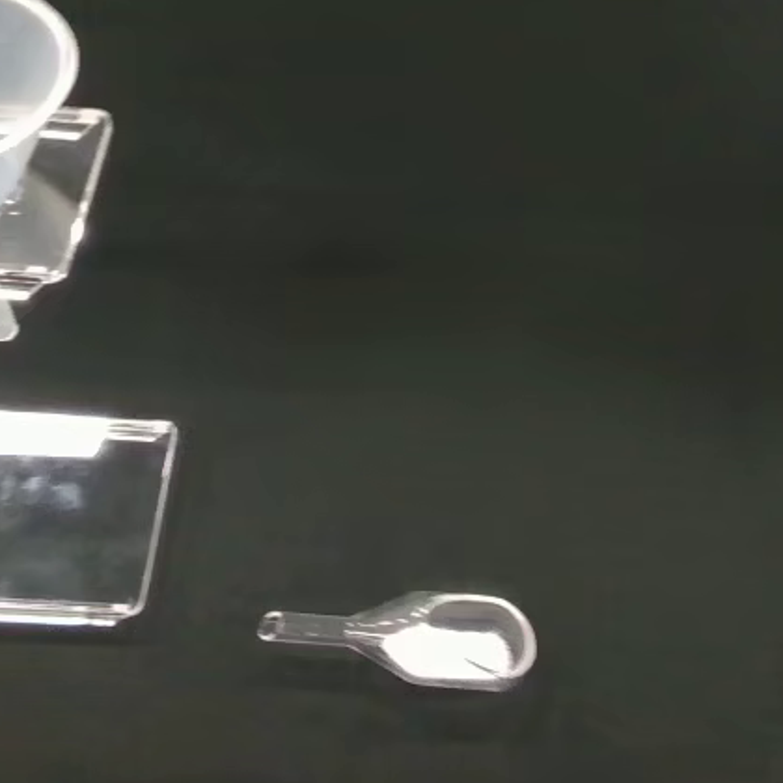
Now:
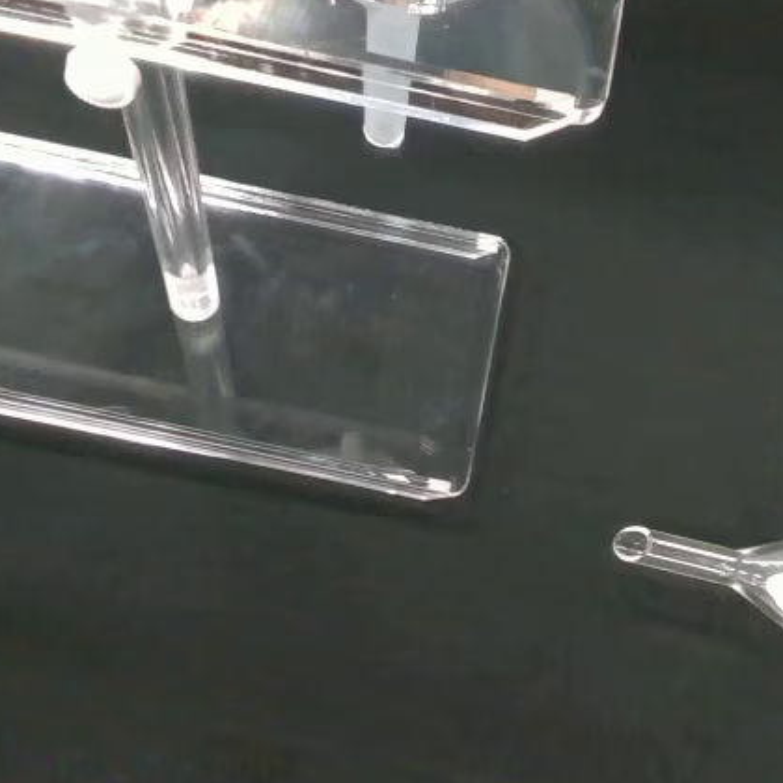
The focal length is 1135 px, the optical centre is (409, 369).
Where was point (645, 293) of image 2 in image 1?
[287, 446]
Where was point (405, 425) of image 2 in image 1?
[94, 569]
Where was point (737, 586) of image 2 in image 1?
[354, 646]
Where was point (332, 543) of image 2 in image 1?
[32, 666]
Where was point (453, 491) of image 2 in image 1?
[131, 610]
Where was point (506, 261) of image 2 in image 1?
[174, 438]
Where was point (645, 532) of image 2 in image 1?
[280, 614]
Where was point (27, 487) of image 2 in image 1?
out of view
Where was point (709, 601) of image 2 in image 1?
[342, 665]
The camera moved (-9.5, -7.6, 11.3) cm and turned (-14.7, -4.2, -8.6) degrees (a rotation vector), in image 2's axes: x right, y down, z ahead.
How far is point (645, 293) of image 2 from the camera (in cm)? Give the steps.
In image 1: (287, 446)
Lens distortion: small
Without the rotation = (287, 446) rotated by (14.7, 4.2, 8.6) degrees = (381, 140)
Disparity in x = 381 − 645 = -264 px
Pixels from centre = 381 − 409 = -28 px
Depth = (focal length × move right − pixels from centre × move ahead) ÷ disparity = (1135 × (-9.5) − (-28) × 11.3) ÷ (-264) = (-10782.5 − (-316.4)) ÷ (-264) = -10466.1 ÷ (-264) = 39.6 cm
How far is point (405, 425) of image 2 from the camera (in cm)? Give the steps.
In image 1: (94, 569)
Lens distortion: small
Without the rotation = (94, 569) rotated by (14.7, 4.2, 8.6) degrees = (180, 234)
Disparity in x = 180 − 405 = -225 px
Pixels from centre = 180 − 409 = -229 px
Depth = (focal length × move right − pixels from centre × move ahead) ÷ disparity = (1135 × (-9.5) − (-229) × 11.3) ÷ (-225) = (-10782.5 − (-2587.7)) ÷ (-225) = -8194.8 ÷ (-225) = 36.4 cm
